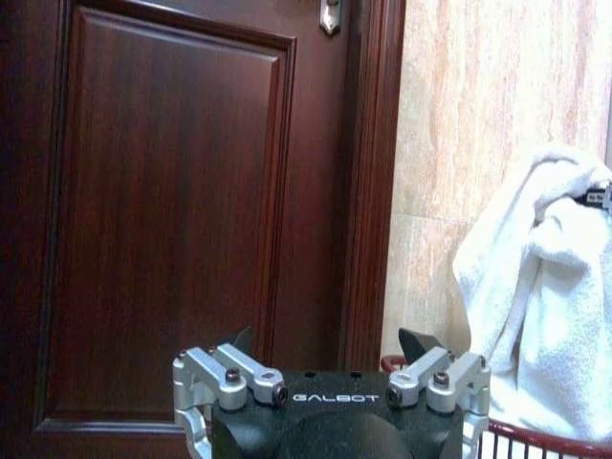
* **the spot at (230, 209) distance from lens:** 24.4 in
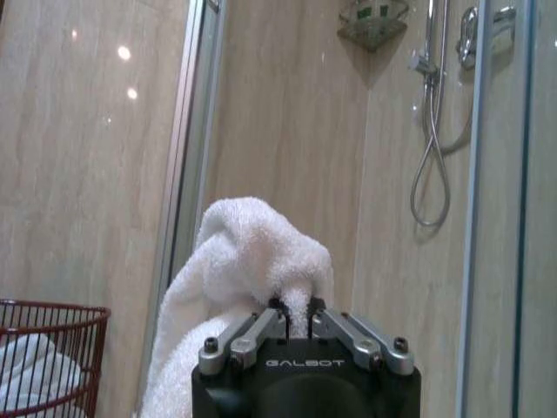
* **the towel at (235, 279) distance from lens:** 7.6 in
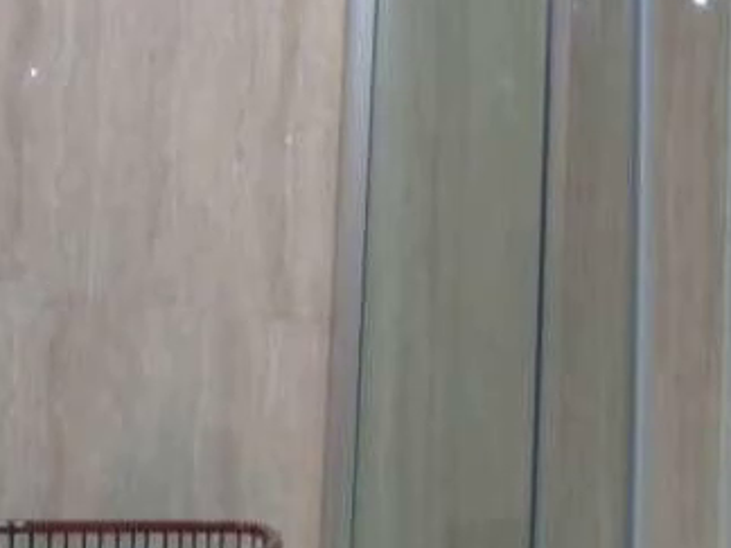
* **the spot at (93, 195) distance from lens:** 33.7 in
